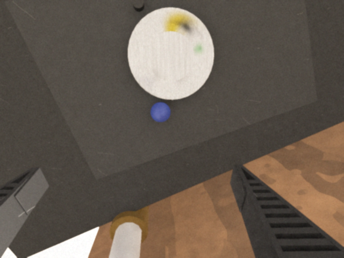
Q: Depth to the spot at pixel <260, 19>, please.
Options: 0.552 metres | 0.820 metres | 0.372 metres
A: 0.372 metres
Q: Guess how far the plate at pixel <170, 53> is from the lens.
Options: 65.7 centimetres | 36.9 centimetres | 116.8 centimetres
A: 36.9 centimetres
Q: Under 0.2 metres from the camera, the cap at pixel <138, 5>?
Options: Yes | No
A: No
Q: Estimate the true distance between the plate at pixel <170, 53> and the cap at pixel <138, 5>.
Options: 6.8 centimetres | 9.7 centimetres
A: 9.7 centimetres
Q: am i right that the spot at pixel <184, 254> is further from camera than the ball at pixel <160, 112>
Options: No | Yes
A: Yes
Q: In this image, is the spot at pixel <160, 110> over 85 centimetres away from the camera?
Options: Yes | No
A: No
